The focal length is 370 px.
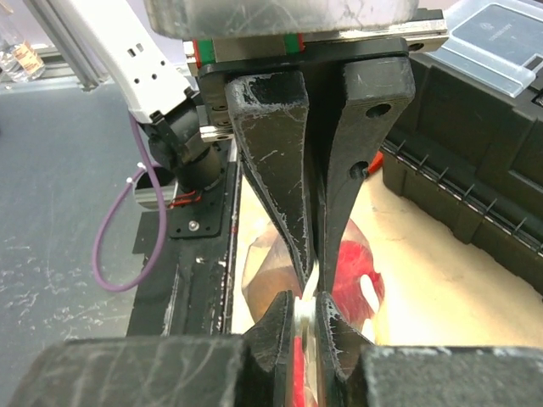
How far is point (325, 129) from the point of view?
0.394 feet

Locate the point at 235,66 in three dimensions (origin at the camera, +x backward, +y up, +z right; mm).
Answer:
(-99, 36, -9)

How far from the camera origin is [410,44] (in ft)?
0.358

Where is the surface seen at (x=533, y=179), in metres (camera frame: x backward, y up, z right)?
(-0.289, 0.021, 0.223)

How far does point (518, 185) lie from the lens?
0.300 m

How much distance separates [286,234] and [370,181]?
38.4cm

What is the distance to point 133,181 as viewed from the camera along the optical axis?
0.575m

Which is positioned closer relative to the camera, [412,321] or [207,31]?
[207,31]

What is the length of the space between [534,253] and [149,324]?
414 millimetres

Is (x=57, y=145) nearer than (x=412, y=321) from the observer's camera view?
No

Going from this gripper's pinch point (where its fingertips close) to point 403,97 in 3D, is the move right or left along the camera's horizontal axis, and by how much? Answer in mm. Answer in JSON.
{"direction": "right", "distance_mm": 24}

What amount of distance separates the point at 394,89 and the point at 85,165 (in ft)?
2.009

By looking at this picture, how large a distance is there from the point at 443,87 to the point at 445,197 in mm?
112

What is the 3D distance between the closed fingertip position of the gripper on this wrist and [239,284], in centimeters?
32.5

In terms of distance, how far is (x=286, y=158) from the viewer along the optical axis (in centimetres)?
12.0

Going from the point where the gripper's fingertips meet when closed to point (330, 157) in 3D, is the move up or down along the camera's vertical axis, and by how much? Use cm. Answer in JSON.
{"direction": "up", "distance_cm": 5.4}

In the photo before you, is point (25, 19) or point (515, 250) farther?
point (25, 19)

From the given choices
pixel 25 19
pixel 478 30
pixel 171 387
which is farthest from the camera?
pixel 25 19

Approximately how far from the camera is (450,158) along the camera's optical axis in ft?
1.150

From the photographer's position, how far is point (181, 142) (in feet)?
1.436

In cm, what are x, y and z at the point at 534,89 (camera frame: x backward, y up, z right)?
(-27.8, 9.4, 21.5)

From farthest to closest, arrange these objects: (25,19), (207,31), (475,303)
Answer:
(25,19) > (475,303) > (207,31)

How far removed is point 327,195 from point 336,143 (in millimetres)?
27

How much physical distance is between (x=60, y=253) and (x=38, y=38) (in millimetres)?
536

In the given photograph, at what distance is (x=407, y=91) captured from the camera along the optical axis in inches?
4.01

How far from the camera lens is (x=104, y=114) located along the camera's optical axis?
0.683m

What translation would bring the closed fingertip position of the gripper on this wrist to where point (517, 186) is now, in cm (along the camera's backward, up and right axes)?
(-15.7, 5.3, 20.3)
